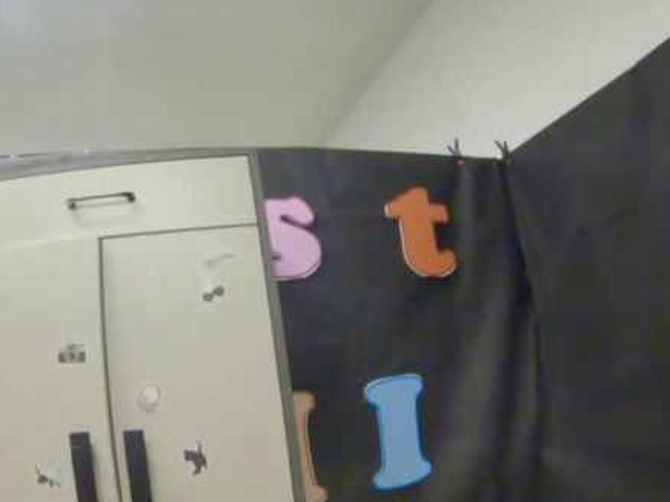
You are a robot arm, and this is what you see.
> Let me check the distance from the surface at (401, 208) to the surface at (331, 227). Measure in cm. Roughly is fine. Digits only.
24
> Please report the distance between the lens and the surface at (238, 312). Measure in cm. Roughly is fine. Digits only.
76
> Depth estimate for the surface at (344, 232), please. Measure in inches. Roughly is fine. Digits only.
53
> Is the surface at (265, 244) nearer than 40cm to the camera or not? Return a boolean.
False
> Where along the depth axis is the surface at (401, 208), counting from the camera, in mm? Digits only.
1441
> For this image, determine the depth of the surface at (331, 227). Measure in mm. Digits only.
1348
